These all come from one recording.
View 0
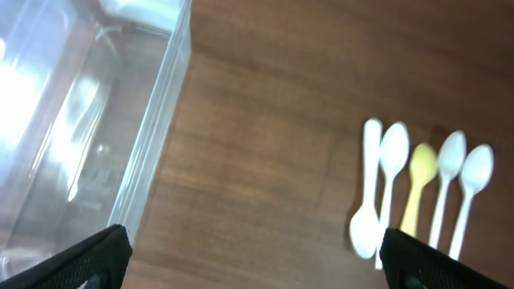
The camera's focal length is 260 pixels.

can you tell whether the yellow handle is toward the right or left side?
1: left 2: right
2
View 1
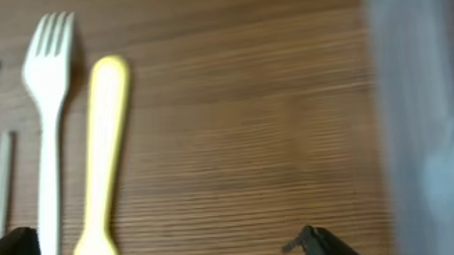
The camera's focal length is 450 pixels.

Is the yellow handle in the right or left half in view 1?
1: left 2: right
1
